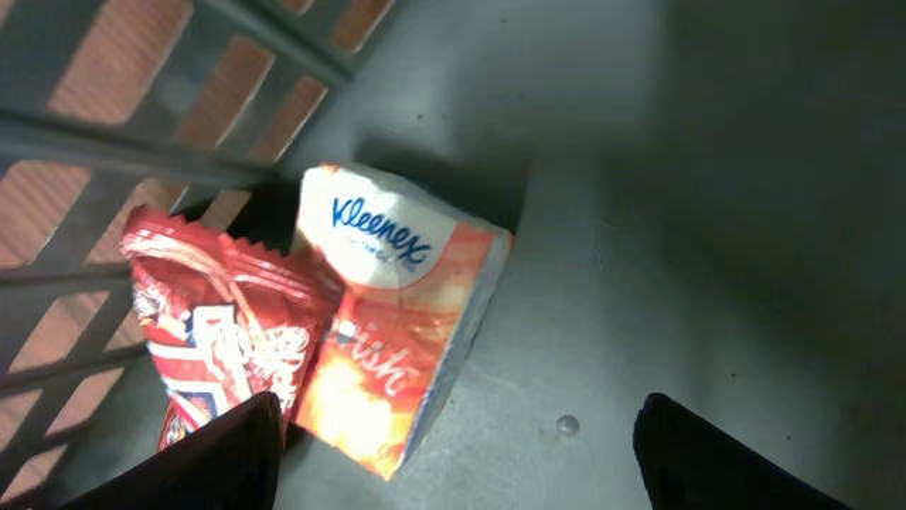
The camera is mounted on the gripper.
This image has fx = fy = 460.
How should the TCP move, along its own three axes, to reach the red snack packet seen at (234, 309)? Use mm.
Move the gripper 52 mm to the left, 13 mm up and 21 mm forward.
